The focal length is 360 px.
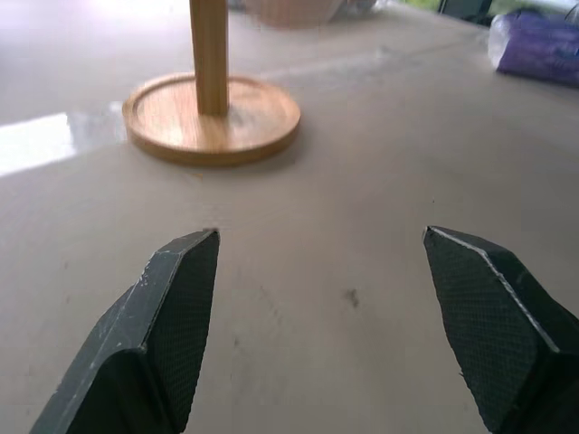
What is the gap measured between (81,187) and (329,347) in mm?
156

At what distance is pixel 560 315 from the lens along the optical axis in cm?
6.1

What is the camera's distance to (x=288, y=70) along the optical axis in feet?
1.212

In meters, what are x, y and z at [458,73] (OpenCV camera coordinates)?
(0.199, -0.172, 0.417)

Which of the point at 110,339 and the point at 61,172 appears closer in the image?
the point at 110,339

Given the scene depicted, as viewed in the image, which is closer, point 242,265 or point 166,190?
point 242,265

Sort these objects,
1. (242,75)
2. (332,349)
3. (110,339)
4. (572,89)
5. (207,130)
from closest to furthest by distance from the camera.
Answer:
(110,339)
(332,349)
(207,130)
(242,75)
(572,89)

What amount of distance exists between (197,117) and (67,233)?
0.408ft

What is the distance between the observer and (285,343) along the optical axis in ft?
0.445

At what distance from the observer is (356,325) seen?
0.472ft

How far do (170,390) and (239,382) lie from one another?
0.062 m

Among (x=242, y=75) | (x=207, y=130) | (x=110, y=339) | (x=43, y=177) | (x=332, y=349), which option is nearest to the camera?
(x=110, y=339)

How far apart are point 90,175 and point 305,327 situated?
0.151m

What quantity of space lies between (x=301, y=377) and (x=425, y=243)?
6.4cm

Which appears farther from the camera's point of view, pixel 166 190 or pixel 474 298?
pixel 166 190

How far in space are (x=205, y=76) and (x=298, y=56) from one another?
7.61 inches

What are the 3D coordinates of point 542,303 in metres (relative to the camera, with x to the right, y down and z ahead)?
(0.045, 0.015, 0.063)

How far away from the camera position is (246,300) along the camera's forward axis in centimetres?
14.9

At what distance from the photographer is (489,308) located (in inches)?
2.82

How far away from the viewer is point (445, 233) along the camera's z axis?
9.0 cm

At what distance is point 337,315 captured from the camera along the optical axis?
147 millimetres

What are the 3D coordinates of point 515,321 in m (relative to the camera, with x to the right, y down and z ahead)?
(0.041, 0.019, 0.064)

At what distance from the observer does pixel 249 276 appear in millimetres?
159
